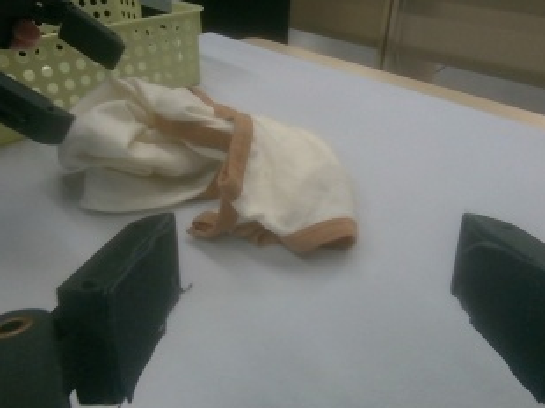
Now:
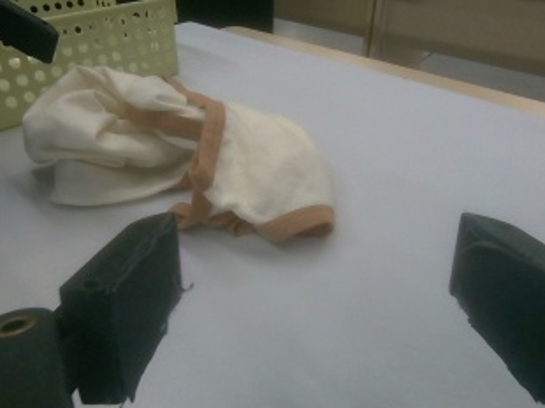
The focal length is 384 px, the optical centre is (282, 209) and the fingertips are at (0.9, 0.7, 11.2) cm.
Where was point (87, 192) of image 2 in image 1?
[115, 199]
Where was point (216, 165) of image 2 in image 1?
[244, 176]
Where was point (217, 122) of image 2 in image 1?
[245, 134]
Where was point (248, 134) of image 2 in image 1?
[275, 146]
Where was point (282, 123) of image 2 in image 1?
[305, 137]
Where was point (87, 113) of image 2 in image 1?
[119, 123]
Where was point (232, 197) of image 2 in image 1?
[259, 208]
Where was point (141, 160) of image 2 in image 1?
[168, 169]
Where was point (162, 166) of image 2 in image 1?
[188, 175]
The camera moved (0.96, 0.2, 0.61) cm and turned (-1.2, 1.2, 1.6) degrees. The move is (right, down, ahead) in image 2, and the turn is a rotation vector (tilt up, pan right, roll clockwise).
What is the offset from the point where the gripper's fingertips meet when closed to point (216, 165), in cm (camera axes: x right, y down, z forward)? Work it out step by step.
In image 1: (244, 176)
Lens distortion: small
Corrected for the turn = (244, 176) rotated by (1.2, -1.2, -1.6) degrees = (235, 169)
Shift in x = 235 − 216 = 19 px
Pixels from centre = 235 − 282 = -47 px
Depth = (focal length × move right − pixels from centre × move ahead) ÷ shift = (384 × 0.96 − (-47) × 0.61) ÷ 19 = (368.64 − (-28.67)) ÷ 19 = 397.31 ÷ 19 = 20.9 cm
Right of the camera = (x − centre x) × depth ÷ focal length = (216 − 282) × 20.9 ÷ 384 = -3.6 cm
Down from the camera = (y − centre y) × depth ÷ focal length = (165 − 209) × 20.9 ÷ 384 = -2.4 cm
From the fingertips = (right, down, depth) − fingertips = (-3.6, -2.4, 20.9) − (0.9, 0.7, 11.2) = (-4.5, -3.1, 9.7) cm
If I closed now, would that point be between the fingertips? no
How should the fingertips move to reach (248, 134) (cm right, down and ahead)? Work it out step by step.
In image 1: (275, 146)
Lens distortion: small
Corrected for the turn = (275, 146) rotated by (1.2, -1.2, -1.6) degrees = (265, 138)
Shift in x = 265 − 248 = 17 px
Pixels from centre = 265 − 282 = -17 px
Depth = (focal length × move right − pixels from centre × move ahead) ÷ shift = (384 × 0.96 − (-17) × 0.61) ÷ 17 = (368.64 − (-10.37)) ÷ 17 = 379.01 ÷ 17 = 22.3 cm
Right of the camera = (x − centre x) × depth ÷ focal length = (248 − 282) × 22.3 ÷ 384 = -2.0 cm
Down from the camera = (y − centre y) × depth ÷ focal length = (134 − 209) × 22.3 ÷ 384 = -4.4 cm
From the fingertips = (right, down, depth) − fingertips = (-2.0, -4.4, 22.3) − (0.9, 0.7, 11.2) = (-2.9, -5.1, 11.1) cm
If I closed now, would that point be between the fingertips? no
